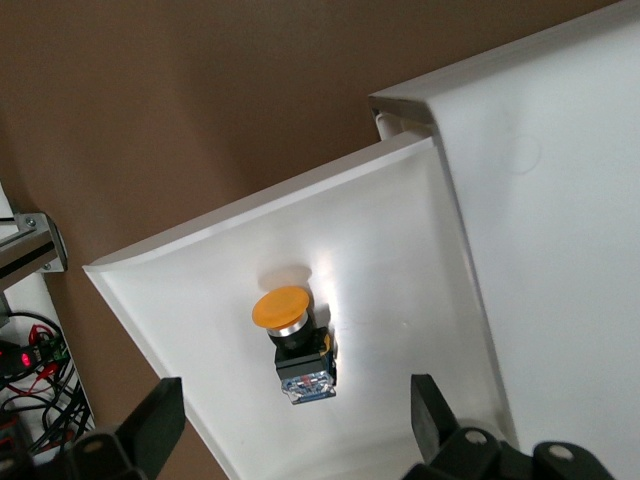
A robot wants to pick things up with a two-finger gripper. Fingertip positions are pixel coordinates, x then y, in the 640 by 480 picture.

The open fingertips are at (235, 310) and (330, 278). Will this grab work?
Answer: Yes

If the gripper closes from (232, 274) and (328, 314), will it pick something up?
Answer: No

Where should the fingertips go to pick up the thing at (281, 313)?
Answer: [[263, 345], [342, 326]]

